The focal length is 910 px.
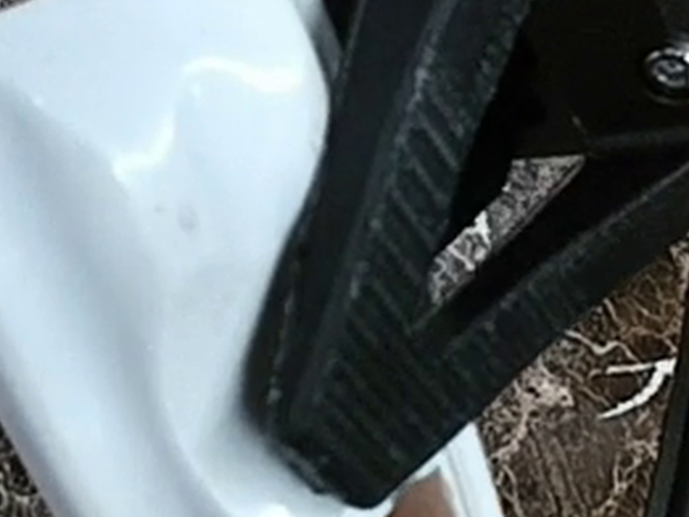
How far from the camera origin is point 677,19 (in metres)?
0.097

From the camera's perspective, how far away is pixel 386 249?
0.079 metres

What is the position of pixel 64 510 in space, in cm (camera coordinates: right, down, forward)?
(-2.5, 2.3, 7.6)

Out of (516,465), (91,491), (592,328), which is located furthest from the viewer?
(592,328)

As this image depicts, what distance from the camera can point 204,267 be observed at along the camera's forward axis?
0.075 metres

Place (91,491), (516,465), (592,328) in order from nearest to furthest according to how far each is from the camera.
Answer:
(91,491) → (516,465) → (592,328)

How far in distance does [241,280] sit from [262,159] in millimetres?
11

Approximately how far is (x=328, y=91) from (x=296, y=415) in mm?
31

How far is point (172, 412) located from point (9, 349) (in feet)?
0.049

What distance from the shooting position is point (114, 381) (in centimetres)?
7.3

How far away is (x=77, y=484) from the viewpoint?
0.074m

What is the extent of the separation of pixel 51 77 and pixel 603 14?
0.205ft

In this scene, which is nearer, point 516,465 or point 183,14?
point 183,14

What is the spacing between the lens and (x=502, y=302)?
0.090 meters

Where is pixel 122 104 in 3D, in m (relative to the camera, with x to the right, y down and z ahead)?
(-0.018, -0.013, 0.072)

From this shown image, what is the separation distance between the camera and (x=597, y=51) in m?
0.103

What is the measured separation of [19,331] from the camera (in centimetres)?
6.9

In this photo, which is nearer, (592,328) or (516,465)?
(516,465)

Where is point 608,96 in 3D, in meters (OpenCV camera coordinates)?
(0.033, -0.020, 0.107)

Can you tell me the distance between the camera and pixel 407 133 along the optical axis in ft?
0.258

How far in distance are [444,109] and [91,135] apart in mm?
31

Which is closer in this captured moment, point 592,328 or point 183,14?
point 183,14
